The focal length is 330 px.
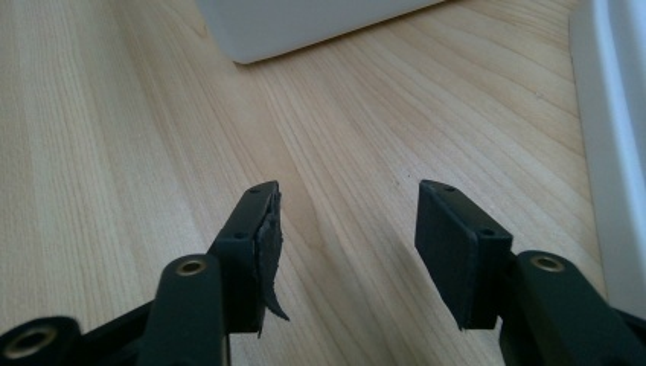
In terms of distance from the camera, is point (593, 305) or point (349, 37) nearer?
point (593, 305)

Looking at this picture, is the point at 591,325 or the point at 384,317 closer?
the point at 591,325

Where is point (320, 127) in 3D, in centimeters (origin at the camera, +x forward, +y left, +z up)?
(14.7, 0.1, 2.5)

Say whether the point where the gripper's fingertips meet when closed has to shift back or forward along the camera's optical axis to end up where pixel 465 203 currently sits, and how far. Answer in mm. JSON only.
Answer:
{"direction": "back", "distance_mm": 33}

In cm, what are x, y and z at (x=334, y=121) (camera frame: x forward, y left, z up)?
(14.8, -0.5, 2.7)

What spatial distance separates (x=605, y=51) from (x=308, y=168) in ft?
0.407

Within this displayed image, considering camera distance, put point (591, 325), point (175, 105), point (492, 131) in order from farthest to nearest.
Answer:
point (175, 105)
point (492, 131)
point (591, 325)

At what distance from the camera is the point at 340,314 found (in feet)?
0.361

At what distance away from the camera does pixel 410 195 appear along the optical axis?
127 millimetres

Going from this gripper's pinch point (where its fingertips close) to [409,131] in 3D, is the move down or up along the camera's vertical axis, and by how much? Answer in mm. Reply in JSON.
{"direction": "up", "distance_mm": 28}

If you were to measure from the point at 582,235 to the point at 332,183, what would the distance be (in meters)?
0.089

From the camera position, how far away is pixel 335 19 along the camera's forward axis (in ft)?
0.511

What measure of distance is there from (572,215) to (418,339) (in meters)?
0.070

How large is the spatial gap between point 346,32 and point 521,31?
85 mm

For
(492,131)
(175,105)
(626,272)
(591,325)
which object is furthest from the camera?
(175,105)

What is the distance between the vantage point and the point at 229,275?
0.231 feet

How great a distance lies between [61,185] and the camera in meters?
0.151

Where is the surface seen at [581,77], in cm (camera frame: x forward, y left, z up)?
(13.7, -10.8, 4.4)

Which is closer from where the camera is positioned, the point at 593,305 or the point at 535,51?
the point at 593,305

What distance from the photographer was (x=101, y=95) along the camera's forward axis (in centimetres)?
17.6

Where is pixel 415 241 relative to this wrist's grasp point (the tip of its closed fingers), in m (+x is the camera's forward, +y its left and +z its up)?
(0.005, -0.024, -0.014)

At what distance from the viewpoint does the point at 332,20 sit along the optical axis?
0.512 feet

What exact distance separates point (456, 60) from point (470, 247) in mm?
118

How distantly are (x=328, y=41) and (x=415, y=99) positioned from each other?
0.058 metres

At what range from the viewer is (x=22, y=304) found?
126mm

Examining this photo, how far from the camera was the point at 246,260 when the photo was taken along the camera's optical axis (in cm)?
6.9

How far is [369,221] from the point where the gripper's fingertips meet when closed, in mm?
17
